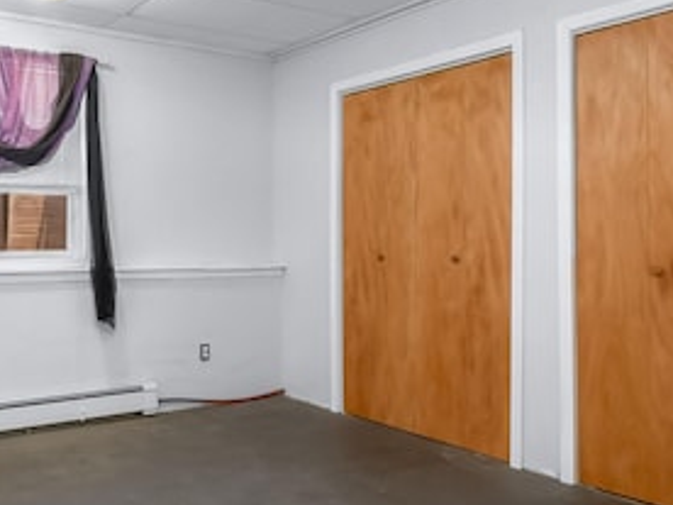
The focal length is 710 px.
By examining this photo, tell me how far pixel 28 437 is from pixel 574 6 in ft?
12.0

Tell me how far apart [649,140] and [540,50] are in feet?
2.30

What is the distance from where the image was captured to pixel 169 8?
4034 millimetres

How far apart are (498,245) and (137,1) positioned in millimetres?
2380

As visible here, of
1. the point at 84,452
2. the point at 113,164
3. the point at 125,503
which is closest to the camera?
the point at 125,503

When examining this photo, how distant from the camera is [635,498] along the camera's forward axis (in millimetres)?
3398

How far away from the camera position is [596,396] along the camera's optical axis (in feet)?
11.6

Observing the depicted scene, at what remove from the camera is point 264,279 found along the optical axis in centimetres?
518

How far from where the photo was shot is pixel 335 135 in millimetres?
4768

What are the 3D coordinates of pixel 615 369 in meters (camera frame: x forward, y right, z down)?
(3.46, 1.23, 0.53)

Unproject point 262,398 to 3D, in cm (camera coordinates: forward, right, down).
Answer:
(511, -56, 106)

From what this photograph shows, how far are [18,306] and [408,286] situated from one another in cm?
234

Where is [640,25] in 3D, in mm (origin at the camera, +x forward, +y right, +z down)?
(3333, 1289, -988)

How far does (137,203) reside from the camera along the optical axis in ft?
15.1

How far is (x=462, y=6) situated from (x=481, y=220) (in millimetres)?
1163

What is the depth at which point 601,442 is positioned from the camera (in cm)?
350

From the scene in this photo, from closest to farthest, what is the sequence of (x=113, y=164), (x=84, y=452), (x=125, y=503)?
(x=125, y=503), (x=84, y=452), (x=113, y=164)

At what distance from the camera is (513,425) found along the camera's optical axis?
380cm

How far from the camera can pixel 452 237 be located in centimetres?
411

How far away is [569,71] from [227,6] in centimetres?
186

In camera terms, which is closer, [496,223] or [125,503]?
[125,503]

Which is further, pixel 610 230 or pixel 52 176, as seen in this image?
pixel 52 176
